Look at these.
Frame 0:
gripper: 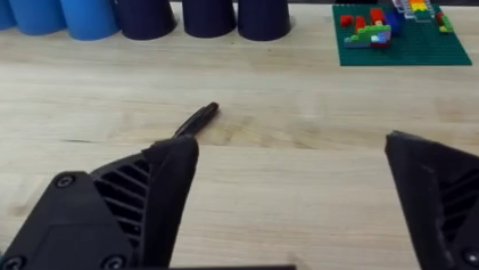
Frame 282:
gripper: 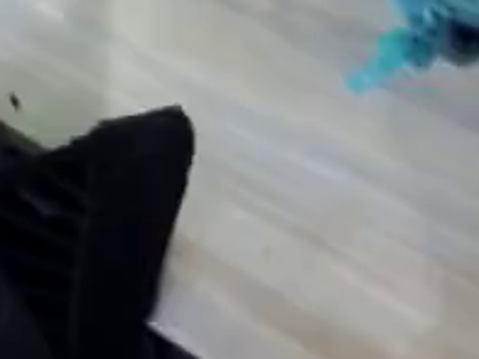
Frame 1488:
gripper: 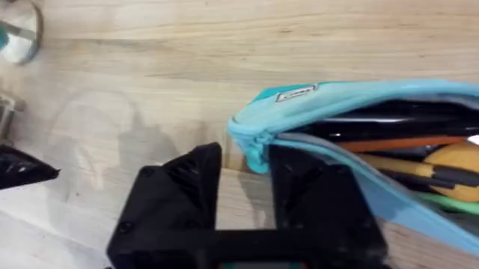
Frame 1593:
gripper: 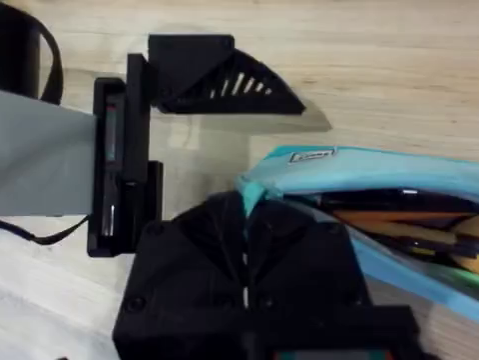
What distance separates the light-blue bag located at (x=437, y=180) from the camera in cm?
20.0
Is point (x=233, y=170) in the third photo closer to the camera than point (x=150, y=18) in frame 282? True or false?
true
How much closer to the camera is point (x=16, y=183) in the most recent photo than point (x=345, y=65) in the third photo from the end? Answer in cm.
22.9
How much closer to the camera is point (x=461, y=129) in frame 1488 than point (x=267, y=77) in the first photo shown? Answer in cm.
31.2
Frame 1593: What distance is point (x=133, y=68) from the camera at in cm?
20.3
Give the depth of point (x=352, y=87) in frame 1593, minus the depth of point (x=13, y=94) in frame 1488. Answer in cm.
-12.4
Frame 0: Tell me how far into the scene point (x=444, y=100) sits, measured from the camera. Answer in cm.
43.0
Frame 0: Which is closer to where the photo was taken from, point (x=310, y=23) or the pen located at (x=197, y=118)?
pen located at (x=197, y=118)
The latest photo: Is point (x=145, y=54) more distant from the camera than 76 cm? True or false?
false
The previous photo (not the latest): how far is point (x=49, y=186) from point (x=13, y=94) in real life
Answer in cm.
17.0
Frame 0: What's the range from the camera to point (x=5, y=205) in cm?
38.4
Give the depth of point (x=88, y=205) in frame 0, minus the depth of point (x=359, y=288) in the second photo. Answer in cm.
-30.0
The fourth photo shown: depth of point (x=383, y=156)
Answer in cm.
21.2
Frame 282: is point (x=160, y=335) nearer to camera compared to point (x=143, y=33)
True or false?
false
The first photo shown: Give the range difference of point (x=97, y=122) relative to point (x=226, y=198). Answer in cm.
9.2
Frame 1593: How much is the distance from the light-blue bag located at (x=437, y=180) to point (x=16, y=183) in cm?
21.2
